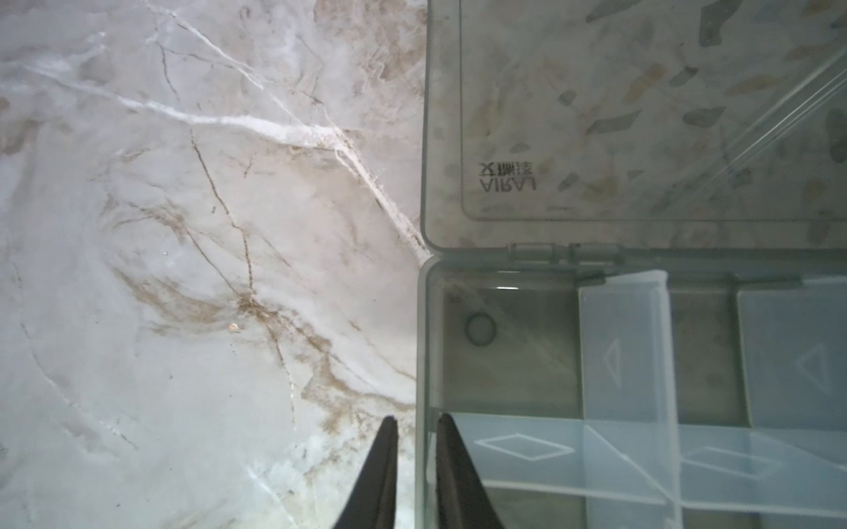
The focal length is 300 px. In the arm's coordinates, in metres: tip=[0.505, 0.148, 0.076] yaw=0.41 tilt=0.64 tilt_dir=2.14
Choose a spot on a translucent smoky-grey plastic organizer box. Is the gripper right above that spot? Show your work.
Translucent smoky-grey plastic organizer box: pixel (710, 349)
Spot straight below the gripper: (427, 389)
Gap right in the picture ≈ 0.135 m
Gap up in the picture ≈ 0.018 m
Picture right, in the arm's axes = (cos(yaw), sin(yaw)) = (cos(0.41), sin(0.41)) = (0.917, 0.399)
Picture up, in the arm's axes = (-sin(yaw), cos(yaw)) = (-0.399, 0.917)
Move = gap right * picture right + gap up * picture up = 0.135 * (0.917, 0.399) + 0.018 * (-0.399, 0.917) = (0.117, 0.070) m
Target = tip + move = (0.505, 0.148) + (0.117, 0.070) = (0.622, 0.218) m
Distance to move = sqrt(0.117^2 + 0.070^2) = 0.136 m
Lined up (within 0.02 m)? 0.136 >= 0.02, so no
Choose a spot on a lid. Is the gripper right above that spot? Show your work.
Lid: pixel (636, 124)
Spot straight below the gripper: (427, 389)
Gap right in the picture ≈ 0.113 m
Gap up in the picture ≈ 0.127 m
Picture right, in the arm's axes = (cos(yaw), sin(yaw)) = (cos(0.41), sin(0.41)) = (0.917, 0.399)
Picture up, in the arm's axes = (-sin(yaw), cos(yaw)) = (-0.399, 0.917)
Move = gap right * picture right + gap up * picture up = 0.113 * (0.917, 0.399) + 0.127 * (-0.399, 0.917) = (0.053, 0.162) m
Target = tip + move = (0.505, 0.148) + (0.053, 0.162) = (0.558, 0.310) m
Distance to move = sqrt(0.053^2 + 0.162^2) = 0.170 m
Lined up (within 0.02 m)? 0.170 >= 0.02, so no
